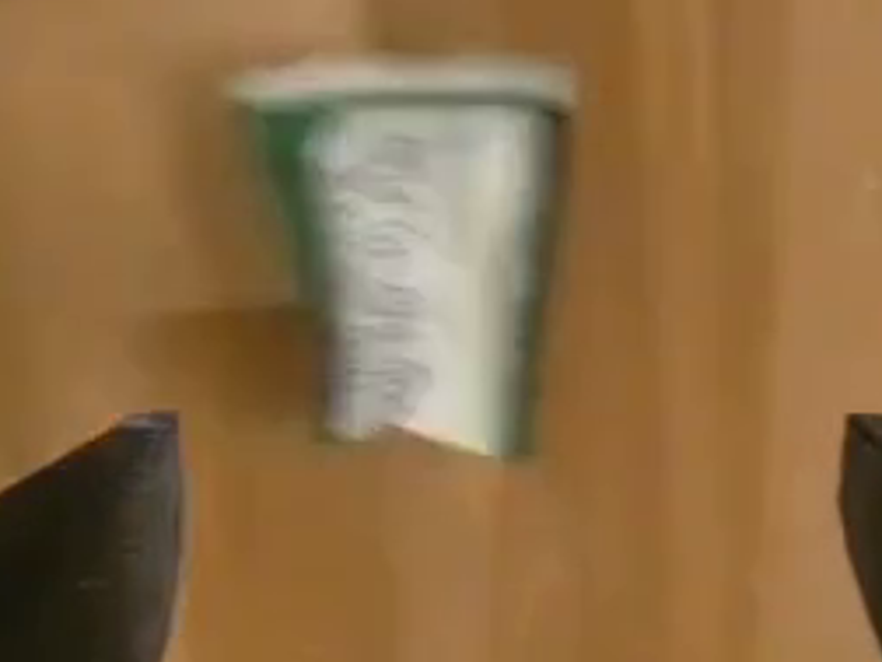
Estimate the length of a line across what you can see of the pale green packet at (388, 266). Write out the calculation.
Real size ≈ 4.7 cm
Endpoints: (373, 434), (407, 61)
Apparent size = sqrt((407 - 373)^2 + (434 - 61)^2) = 375 px
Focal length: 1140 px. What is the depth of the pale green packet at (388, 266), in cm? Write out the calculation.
Depth = focal length * real size / apparent size = 1140 * 4.7 / 375 = 14.3 cm
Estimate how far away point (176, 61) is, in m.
0.144
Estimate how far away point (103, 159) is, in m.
0.147
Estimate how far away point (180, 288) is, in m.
0.150
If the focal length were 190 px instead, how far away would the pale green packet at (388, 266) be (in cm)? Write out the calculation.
Depth = focal length * real size / apparent size = 190 * 4.7 / 375 = 2.4 cm
